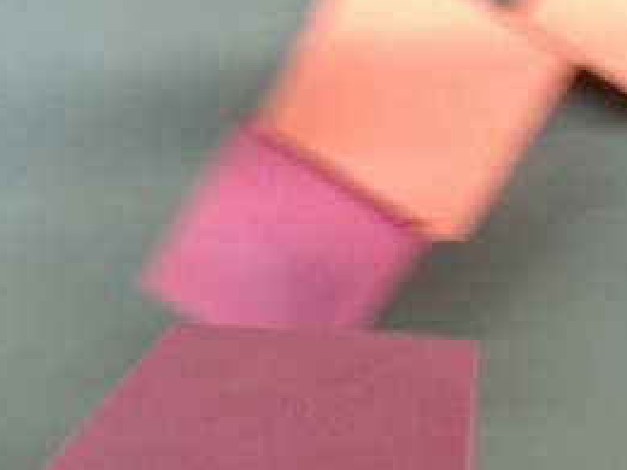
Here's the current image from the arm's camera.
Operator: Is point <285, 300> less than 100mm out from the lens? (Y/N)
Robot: N
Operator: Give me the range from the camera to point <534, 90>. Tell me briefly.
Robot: Roughly 240mm.
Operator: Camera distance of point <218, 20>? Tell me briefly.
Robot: Approximately 316mm.
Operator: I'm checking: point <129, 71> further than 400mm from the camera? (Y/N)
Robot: N
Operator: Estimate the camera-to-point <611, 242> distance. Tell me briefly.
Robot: About 302mm.
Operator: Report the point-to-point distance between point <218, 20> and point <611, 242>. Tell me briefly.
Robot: Around 149mm, point to point.
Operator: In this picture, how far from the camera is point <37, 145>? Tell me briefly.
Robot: Close to 344mm.
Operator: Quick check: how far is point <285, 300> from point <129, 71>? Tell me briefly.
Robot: Around 110mm, point to point.
